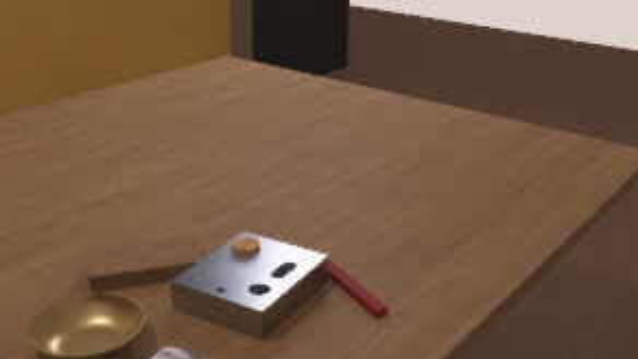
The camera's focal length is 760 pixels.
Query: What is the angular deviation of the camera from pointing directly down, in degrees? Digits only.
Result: 67
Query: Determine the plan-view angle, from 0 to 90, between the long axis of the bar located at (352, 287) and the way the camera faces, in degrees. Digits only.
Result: 30
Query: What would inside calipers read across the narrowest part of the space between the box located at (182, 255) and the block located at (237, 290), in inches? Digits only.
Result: 0.5
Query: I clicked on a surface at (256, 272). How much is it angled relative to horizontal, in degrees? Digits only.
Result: 1
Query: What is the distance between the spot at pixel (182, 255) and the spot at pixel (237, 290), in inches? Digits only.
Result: 5.6
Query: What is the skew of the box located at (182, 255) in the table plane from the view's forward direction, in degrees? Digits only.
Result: 72
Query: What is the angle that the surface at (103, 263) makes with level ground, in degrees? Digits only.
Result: 1
